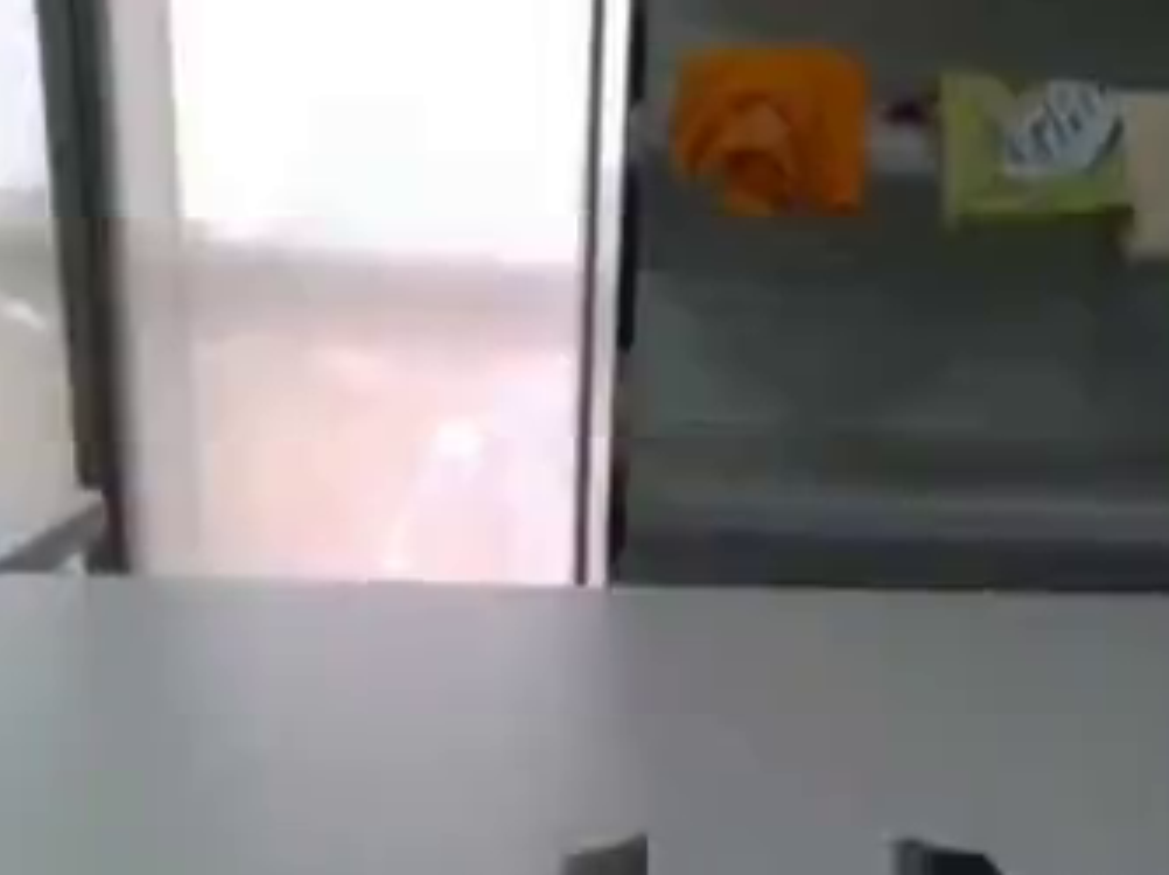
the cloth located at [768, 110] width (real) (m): 0.18
